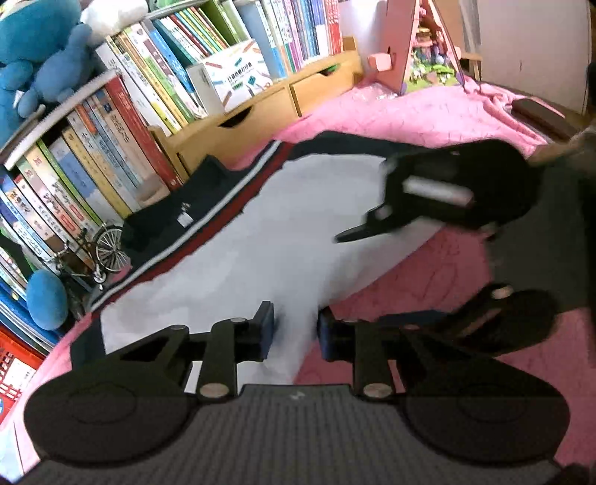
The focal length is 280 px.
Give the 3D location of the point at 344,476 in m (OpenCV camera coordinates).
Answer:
(0.008, 0.041, 0.036)

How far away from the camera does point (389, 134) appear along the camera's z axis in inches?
14.94

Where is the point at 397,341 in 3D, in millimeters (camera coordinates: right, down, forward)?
(32, 32, 83)

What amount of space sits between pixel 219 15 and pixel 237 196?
0.338 metres

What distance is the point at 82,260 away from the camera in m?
0.306

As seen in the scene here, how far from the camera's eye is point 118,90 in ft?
0.914

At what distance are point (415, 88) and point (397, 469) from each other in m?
0.618

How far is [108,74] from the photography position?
0.259 metres

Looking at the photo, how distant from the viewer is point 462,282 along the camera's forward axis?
205 mm

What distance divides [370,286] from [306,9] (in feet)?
1.745

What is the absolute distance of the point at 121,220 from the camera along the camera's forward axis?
35.4 centimetres

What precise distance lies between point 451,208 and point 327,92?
475 mm

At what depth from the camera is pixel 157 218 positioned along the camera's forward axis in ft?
1.106

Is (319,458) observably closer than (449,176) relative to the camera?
Yes

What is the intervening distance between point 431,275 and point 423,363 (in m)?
0.173

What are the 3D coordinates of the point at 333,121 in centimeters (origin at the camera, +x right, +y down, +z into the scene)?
(6.0, -20.3, 44.6)

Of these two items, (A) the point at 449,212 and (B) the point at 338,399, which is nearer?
(B) the point at 338,399

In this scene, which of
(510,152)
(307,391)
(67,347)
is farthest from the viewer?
(67,347)

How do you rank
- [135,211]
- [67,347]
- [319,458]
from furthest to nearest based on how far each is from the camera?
[135,211]
[67,347]
[319,458]

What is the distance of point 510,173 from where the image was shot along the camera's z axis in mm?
91

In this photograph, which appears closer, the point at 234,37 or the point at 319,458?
the point at 319,458

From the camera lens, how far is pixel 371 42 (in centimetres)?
50.2

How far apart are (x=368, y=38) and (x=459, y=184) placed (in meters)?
0.579
